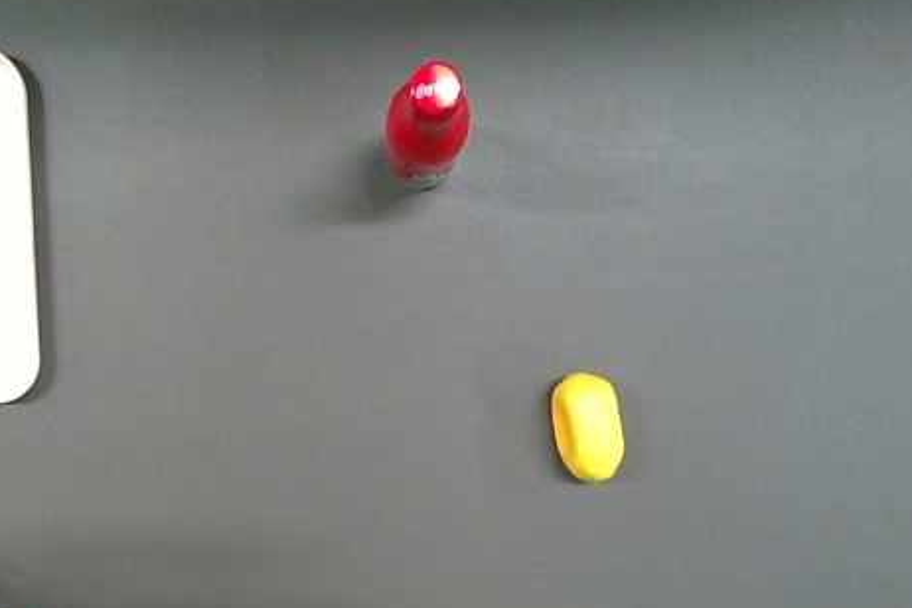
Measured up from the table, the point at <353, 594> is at 0.0 cm.
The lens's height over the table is 58.7 cm.
